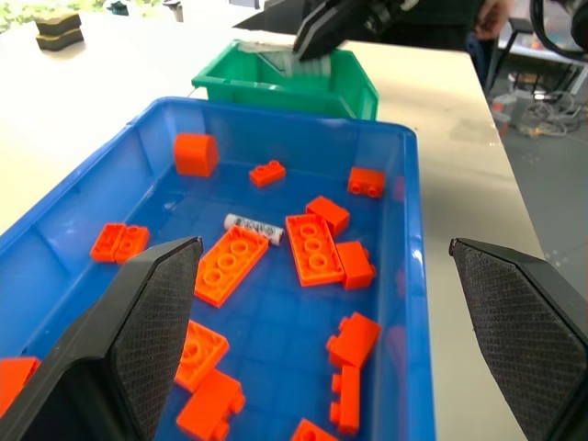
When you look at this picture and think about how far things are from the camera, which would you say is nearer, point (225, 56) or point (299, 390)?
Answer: point (299, 390)
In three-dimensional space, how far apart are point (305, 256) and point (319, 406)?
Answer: 0.095 meters
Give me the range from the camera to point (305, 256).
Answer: 0.249 meters
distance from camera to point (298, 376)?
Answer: 0.200 meters
